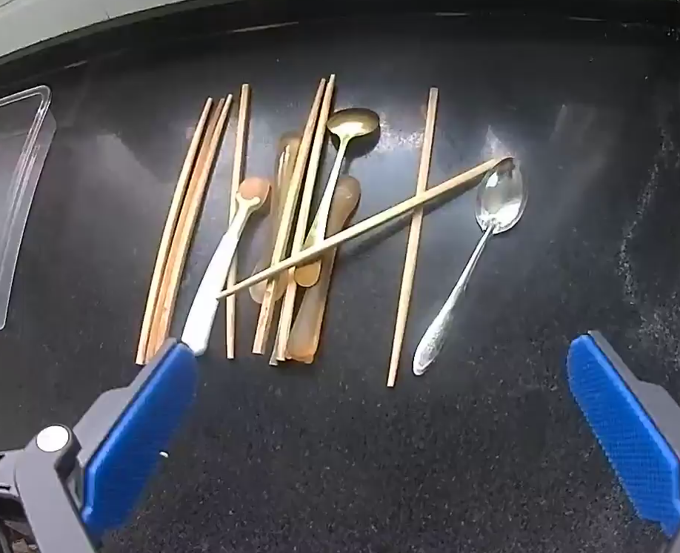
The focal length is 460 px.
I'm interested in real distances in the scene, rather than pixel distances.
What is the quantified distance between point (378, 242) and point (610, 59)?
0.29 metres

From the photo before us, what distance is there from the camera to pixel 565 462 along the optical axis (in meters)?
0.26

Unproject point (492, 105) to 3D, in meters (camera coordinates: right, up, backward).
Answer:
(0.126, 0.141, -0.345)

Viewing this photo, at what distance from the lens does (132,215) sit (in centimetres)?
36.5

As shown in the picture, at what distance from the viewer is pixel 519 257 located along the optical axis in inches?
12.01

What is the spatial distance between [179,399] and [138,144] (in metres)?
0.35

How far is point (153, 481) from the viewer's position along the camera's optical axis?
0.29 m

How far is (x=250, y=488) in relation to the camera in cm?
28.6

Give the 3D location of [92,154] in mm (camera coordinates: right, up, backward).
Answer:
(-251, 112, -396)

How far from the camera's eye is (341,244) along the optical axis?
32.8cm

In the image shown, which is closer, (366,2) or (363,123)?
(363,123)

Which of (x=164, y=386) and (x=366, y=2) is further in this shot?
(x=366, y=2)

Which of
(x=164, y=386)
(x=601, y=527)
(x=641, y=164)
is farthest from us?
(x=641, y=164)

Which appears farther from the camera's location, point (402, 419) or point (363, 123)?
point (363, 123)

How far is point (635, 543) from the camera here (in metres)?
0.23

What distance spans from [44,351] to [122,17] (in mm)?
358

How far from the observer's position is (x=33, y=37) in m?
0.42

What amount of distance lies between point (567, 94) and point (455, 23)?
0.13 meters

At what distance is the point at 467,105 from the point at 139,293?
0.31m

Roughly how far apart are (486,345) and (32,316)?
38.6 centimetres

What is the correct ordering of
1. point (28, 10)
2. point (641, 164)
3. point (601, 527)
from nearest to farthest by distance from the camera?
point (601, 527) < point (641, 164) < point (28, 10)

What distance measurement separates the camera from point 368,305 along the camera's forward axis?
0.31 meters

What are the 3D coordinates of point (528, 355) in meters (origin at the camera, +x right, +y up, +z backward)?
(0.124, -0.056, -0.284)
